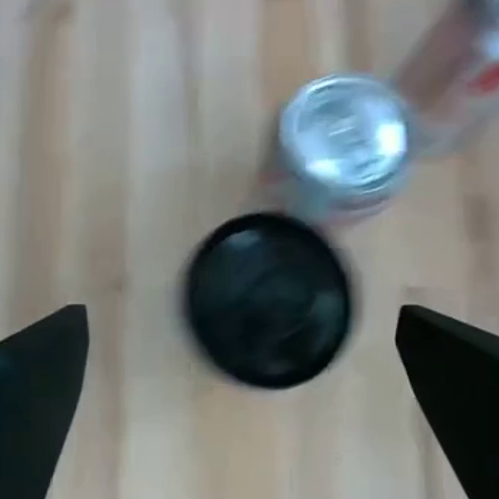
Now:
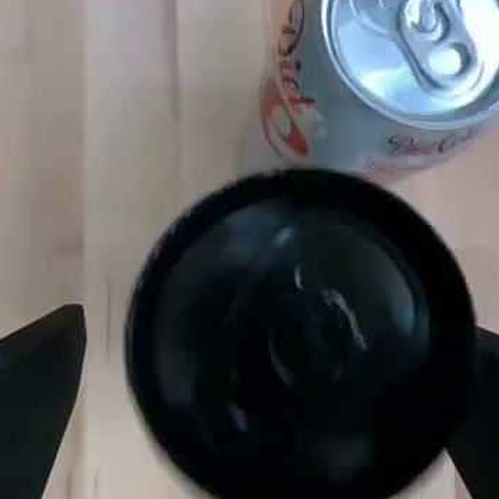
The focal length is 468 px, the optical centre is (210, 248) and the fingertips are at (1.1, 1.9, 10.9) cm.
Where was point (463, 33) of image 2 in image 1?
[370, 140]
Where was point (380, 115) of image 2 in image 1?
[322, 186]
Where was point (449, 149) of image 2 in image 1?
[370, 207]
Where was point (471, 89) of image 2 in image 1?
[375, 172]
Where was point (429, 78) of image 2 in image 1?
[349, 166]
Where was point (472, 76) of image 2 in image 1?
[375, 165]
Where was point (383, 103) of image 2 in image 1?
[324, 179]
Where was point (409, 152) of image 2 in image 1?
[344, 208]
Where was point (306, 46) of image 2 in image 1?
[278, 144]
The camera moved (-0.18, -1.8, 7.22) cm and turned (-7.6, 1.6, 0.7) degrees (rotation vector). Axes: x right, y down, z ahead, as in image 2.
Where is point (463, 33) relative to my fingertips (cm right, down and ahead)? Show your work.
Match in image 1: (370, 140)
Lens distortion: small
Without the rotation = (370, 140) rotated by (7.6, -1.6, -0.7) degrees = (360, 72)
Parallax in x = 360 - 463 = -103 px
Pixels from centre = 360 - 210 = 150 px
Depth = (focal length * move right - pixels from centre * move ahead) / parallax = (468 * (-0.18) - 150 * 7.22) / (-103) = (-84.24 - 1083) / (-103) = -1167.24 / (-103) = 11.3 cm
Right of the camera = (x - centre x) * depth / focal length = (463 - 210) * 11.3 / 468 = 6.1 cm
Down from the camera = (y - centre y) * depth / focal length = (33 - 248) * 11.3 / 468 = -5.2 cm
From the fingertips = (right, down, depth) - fingertips = (6.1, -5.2, 11.3) - (1.1, 1.9, 10.9) = (5.0, -7.1, 0.4) cm
Is that point where the fingertips would close? no
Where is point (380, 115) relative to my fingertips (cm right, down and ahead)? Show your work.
Match in image 1: (322, 186)
Lens distortion: small
Without the rotation = (322, 186) rotated by (7.6, -1.6, -0.7) degrees = (310, 121)
Parallax in x = 310 - 380 = -70 px
Pixels from centre = 310 - 210 = 100 px
Depth = (focal length * move right - pixels from centre * move ahead) / parallax = (468 * (-0.18) - 100 * 7.22) / (-70) = (-84.24 - 722) / (-70) = -806.24 / (-70) = 11.5 cm
Right of the camera = (x - centre x) * depth / focal length = (380 - 210) * 11.5 / 468 = 4.2 cm
Down from the camera = (y - centre y) * depth / focal length = (115 - 248) * 11.5 / 468 = -3.3 cm
From the fingertips = (right, down, depth) - fingertips = (4.2, -3.3, 11.5) - (1.1, 1.9, 10.9) = (3.1, -5.2, 0.6) cm
Is that point where the fingertips would close? no
